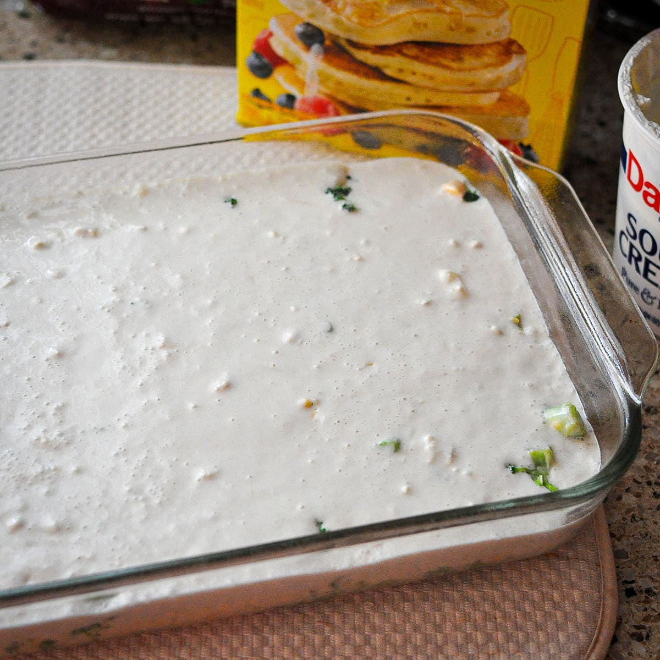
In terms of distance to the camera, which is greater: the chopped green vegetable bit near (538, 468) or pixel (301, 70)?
Pixel (301, 70) is farther.
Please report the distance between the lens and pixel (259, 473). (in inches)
Estimated at 16.6 inches.
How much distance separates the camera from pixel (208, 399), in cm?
It's about 44.0 centimeters away.
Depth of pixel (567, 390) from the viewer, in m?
Estimated at 0.449 meters.
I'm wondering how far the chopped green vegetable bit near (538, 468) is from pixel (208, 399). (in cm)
I'd say 11.3 centimeters.
